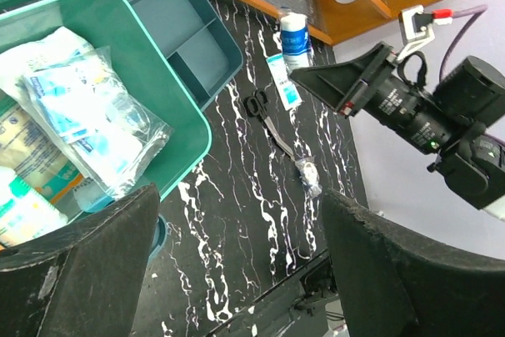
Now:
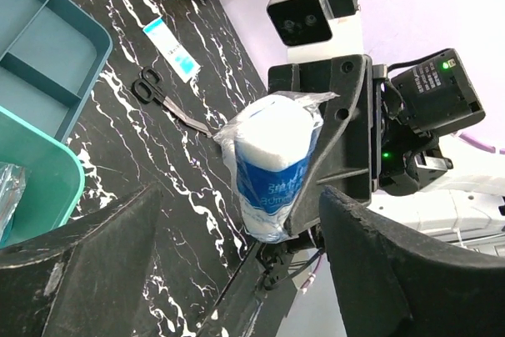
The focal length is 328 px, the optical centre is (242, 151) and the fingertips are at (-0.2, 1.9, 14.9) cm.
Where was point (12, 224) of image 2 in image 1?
[153, 161]
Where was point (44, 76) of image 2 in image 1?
[192, 74]
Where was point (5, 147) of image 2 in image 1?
[165, 110]
